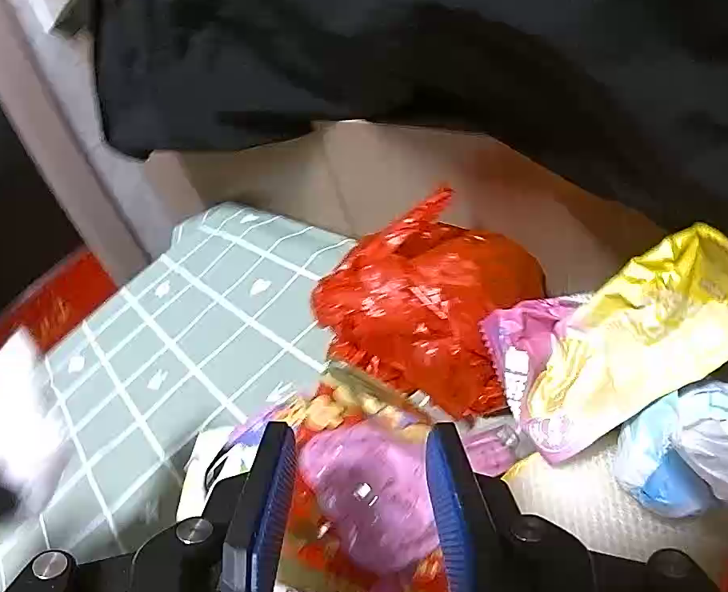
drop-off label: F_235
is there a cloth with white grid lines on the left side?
Yes, there's a cloth with white grid lines on the left.
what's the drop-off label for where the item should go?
The drop-off label is F_235.
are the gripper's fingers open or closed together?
The gripper's fingers are open, with a gap between them.
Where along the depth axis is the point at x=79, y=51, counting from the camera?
about 56.0 cm
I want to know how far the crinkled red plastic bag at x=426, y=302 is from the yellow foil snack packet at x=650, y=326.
about 8.7 cm
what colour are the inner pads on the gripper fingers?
Blue
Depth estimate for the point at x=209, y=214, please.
about 51.0 cm
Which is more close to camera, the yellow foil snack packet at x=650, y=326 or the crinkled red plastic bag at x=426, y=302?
the yellow foil snack packet
